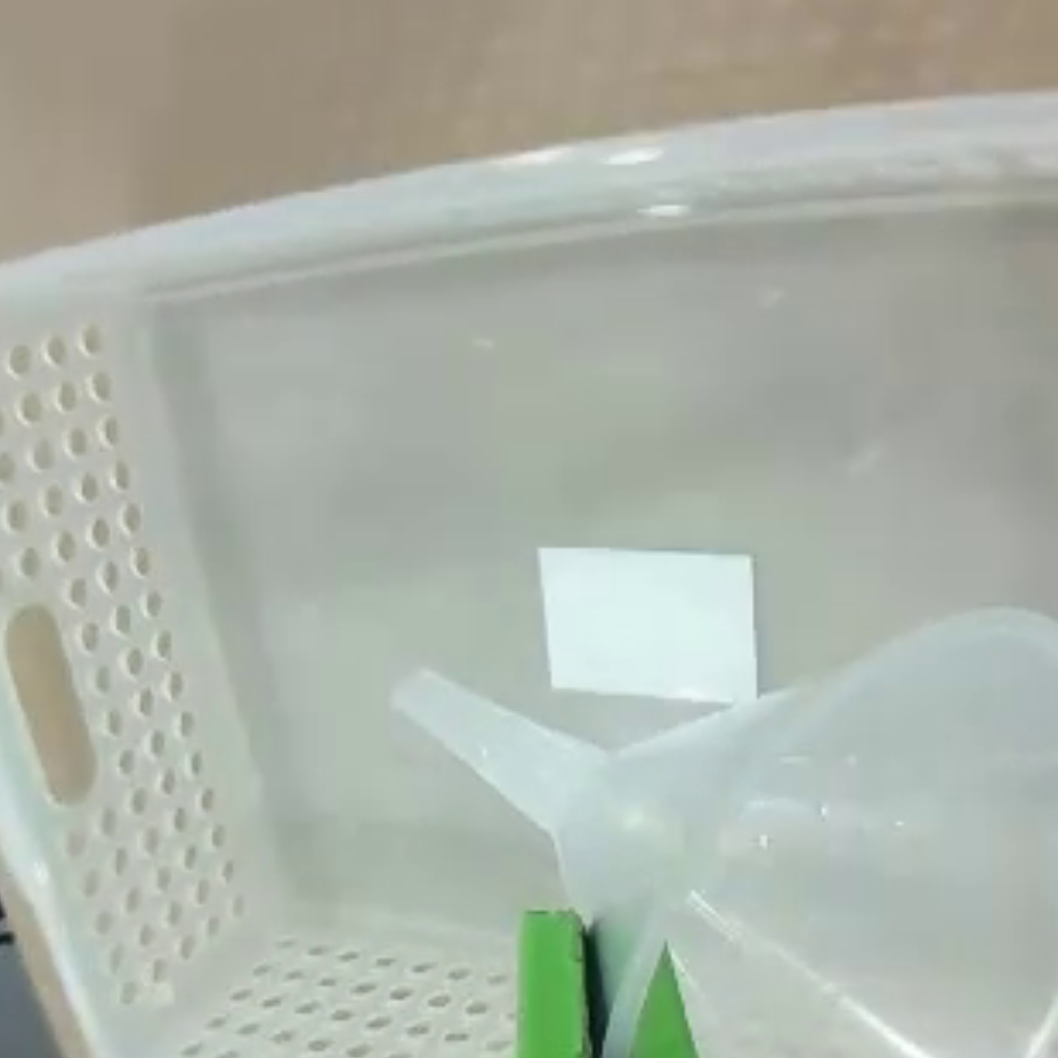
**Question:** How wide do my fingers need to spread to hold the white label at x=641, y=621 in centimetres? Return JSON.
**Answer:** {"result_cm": 3.5}

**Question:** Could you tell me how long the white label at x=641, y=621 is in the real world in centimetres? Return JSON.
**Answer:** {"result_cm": 5.0}

